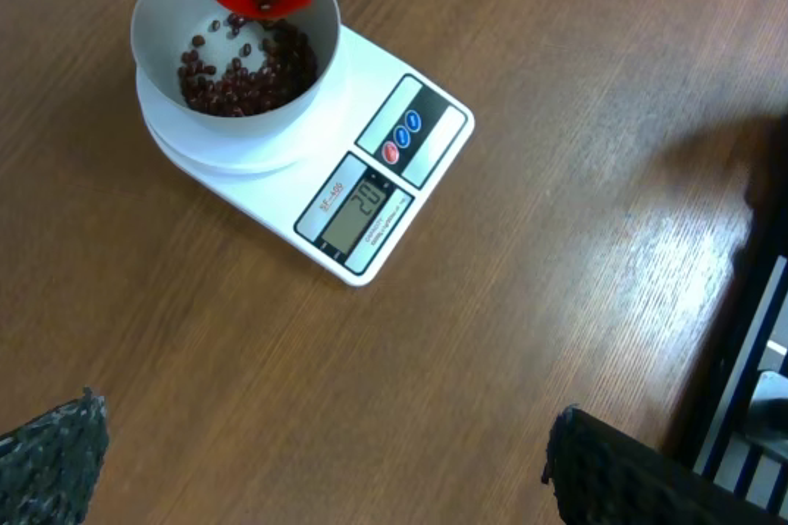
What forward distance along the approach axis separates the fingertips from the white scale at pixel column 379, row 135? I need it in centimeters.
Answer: 26 cm
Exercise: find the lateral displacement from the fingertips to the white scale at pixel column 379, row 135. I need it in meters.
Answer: right 0.03 m
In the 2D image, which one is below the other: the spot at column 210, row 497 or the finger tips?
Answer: the spot at column 210, row 497
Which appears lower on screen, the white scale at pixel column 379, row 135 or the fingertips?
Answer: the fingertips
